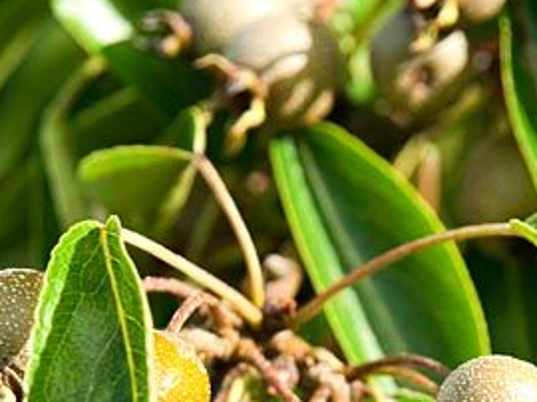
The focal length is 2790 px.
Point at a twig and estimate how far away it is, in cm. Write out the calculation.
Pixel: (396, 259)
Opposite edges: (291, 317), (510, 221)
Apparent span = sqrt((510 - 291)^2 + (317 - 221)^2) = 239 px
Actual span: about 2.6 cm
Distance = focal length * actual span / apparent span = 2790 * 2.6 / 239 = 30.4 cm
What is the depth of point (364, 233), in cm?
32.2
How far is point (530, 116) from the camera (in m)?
0.331
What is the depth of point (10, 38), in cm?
40.1
